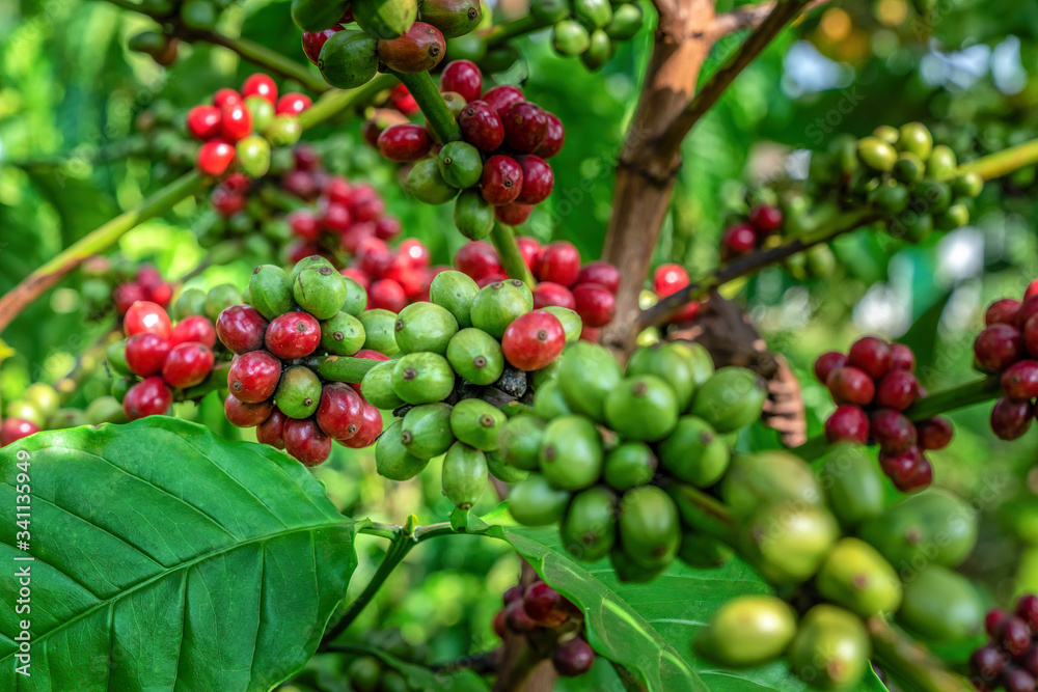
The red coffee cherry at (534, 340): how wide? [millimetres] It's about 14 mm across.
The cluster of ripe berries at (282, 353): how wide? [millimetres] It's about 38 mm across.
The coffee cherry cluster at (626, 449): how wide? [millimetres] It's about 49 mm across.
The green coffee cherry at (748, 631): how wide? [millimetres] It's about 11 mm across.
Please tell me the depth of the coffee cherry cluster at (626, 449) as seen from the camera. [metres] It's about 0.196 m away.
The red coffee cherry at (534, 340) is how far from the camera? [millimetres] I'd estimate 229 mm.
